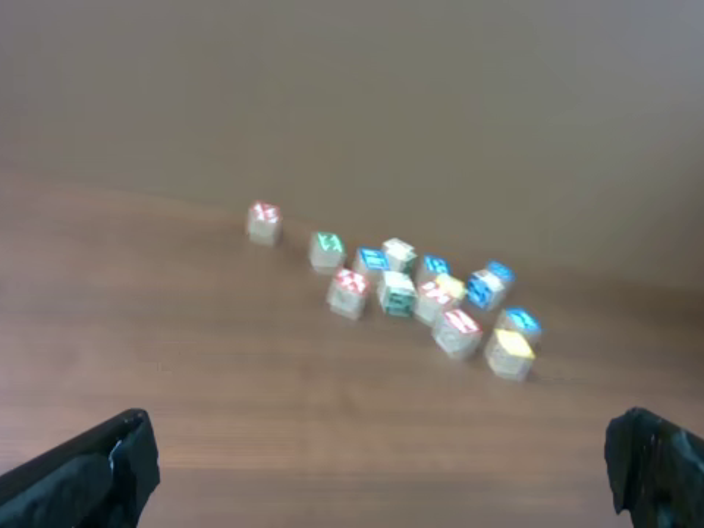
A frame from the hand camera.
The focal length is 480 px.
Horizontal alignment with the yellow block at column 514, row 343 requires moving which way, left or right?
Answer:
Pretty sure it's right.
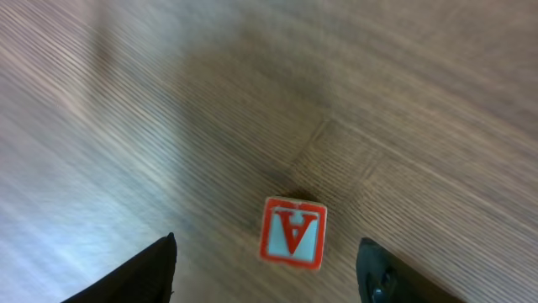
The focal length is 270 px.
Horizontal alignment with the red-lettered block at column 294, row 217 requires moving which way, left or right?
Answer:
Pretty sure it's right.
